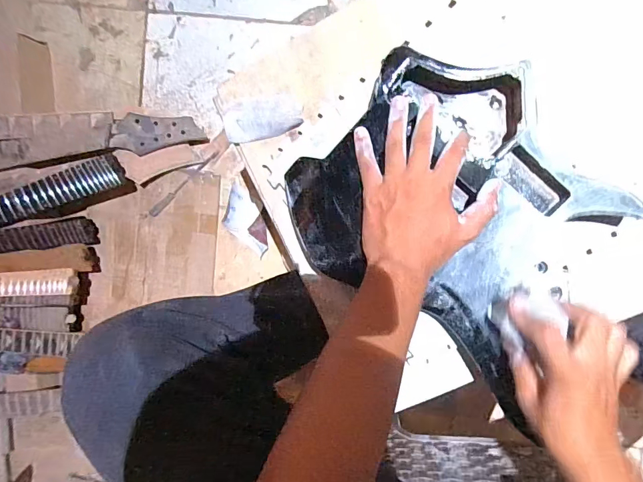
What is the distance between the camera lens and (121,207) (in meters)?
0.936

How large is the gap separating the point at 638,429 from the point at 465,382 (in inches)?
25.99

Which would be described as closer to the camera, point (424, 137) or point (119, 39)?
point (424, 137)

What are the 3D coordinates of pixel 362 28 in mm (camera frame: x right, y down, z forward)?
(46, -235, 441)

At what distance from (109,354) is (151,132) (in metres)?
0.648

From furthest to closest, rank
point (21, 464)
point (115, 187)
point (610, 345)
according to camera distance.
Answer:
point (21, 464)
point (115, 187)
point (610, 345)

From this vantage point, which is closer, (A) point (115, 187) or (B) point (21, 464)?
(A) point (115, 187)

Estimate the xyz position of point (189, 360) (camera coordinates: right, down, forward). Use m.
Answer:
(-0.112, 0.102, 0.347)

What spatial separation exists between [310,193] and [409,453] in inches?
13.06

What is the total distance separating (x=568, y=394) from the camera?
1.060 feet

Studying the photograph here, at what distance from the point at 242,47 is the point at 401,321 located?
753mm

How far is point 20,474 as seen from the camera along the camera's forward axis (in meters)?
1.057

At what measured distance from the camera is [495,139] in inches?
16.31

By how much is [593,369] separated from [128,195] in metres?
0.917

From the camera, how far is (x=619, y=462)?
31.3 cm

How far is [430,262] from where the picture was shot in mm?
368

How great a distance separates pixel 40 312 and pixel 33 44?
59.4cm

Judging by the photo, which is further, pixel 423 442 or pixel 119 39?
pixel 119 39

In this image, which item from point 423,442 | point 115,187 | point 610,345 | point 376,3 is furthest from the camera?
point 115,187

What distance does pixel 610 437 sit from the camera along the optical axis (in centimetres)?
32.1

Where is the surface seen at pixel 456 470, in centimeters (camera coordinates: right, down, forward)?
(15.3, 26.0, 44.7)

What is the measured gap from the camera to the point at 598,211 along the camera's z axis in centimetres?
37.0

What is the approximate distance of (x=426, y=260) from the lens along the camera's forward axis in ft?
1.205
